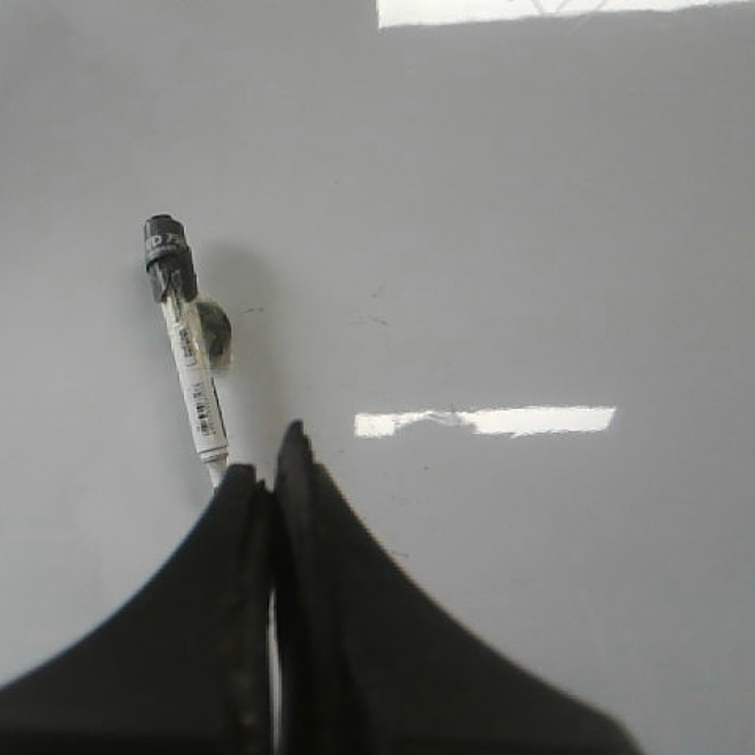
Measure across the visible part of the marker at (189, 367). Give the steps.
True size ≈ 12.4 cm
Endpoints: (160, 216), (211, 480)
Size in the image = √((211 − 160)² + (480 − 216)²) = 269 px
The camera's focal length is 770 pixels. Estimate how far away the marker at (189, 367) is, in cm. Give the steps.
Depth = focal length × true size ÷ size in the image = 770 × 12.4 ÷ 269 = 35.5 cm
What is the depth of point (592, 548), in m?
0.349
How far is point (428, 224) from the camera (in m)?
0.382
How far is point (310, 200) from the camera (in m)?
0.387
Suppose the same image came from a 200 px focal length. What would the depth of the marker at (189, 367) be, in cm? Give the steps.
Depth = focal length × true size ÷ size in the image = 200 × 12.4 ÷ 269 = 9.2 cm
